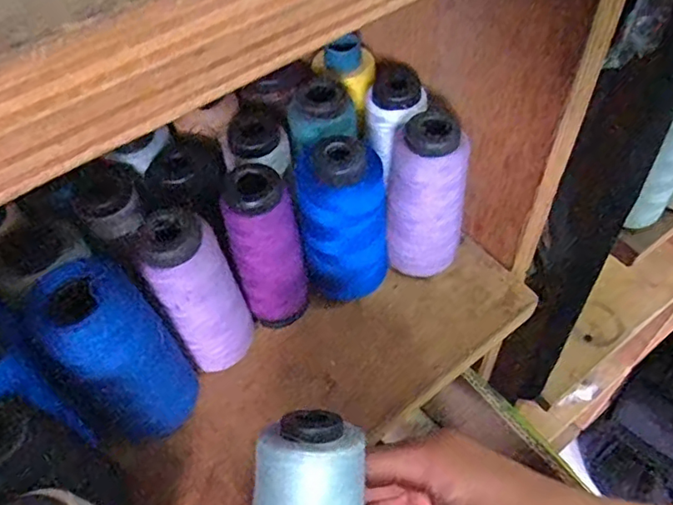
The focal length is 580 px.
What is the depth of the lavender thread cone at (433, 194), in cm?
36.1
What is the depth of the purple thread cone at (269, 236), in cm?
34.6
